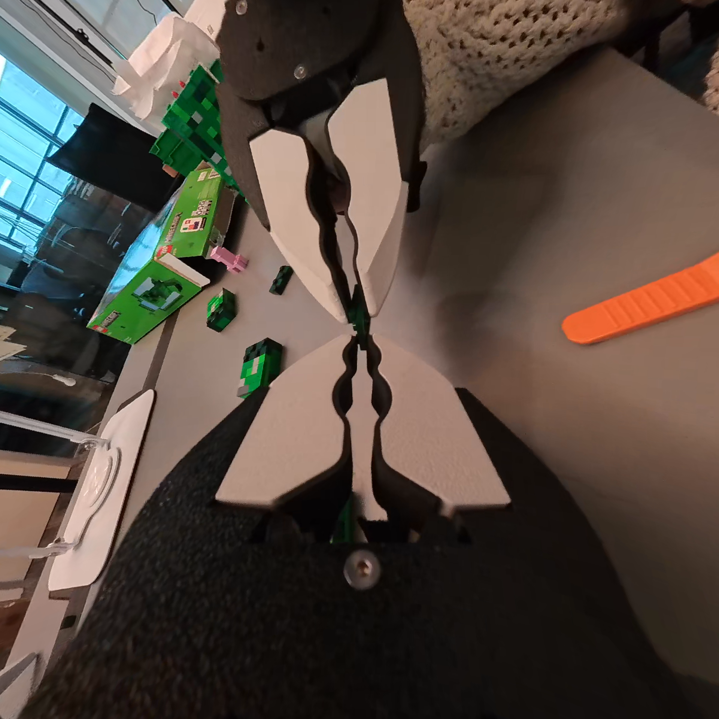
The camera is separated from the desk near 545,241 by 16.3 cm.
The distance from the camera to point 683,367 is 11.0 cm.
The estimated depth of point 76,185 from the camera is 328.8 cm.
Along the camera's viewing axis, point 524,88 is 21.9 cm out.
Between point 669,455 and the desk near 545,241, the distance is 11.4 cm.
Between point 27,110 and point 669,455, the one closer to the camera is point 669,455.
